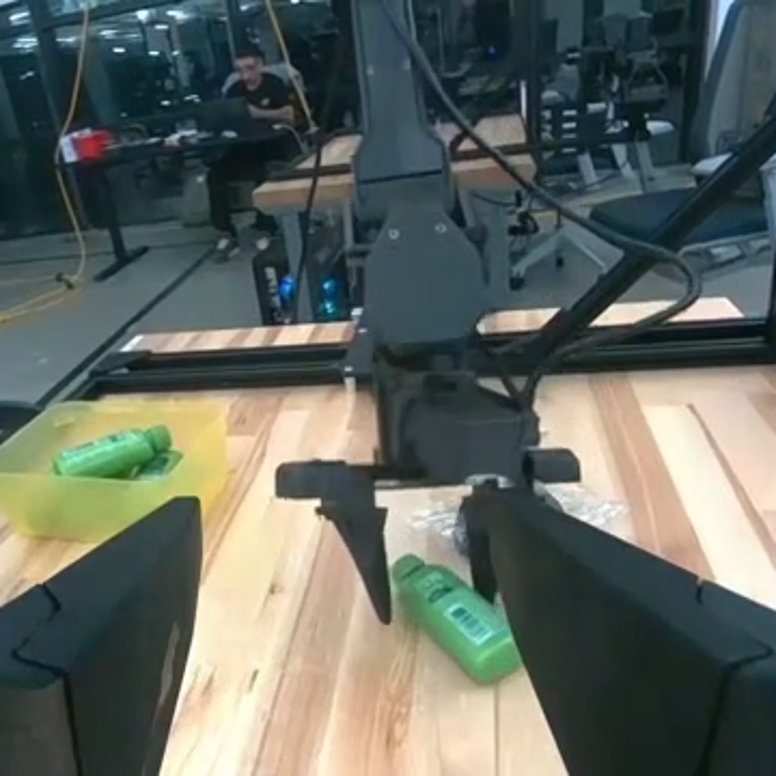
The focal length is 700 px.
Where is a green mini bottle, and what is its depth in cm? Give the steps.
Location: (451, 613)
Edge pixels: (398, 560), (513, 671)
Apparent span = √((513 - 398)² + (671 - 560)²) = 160 px
Actual span ≈ 10.1 cm
Depth = focal length × actual span / apparent span = 700 × 10.1 / 160 = 44.2 cm
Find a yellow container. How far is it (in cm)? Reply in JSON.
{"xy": [59, 507], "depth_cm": 56.4}
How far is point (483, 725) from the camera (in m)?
0.365
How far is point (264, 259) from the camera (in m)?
2.862
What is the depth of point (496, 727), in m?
0.363
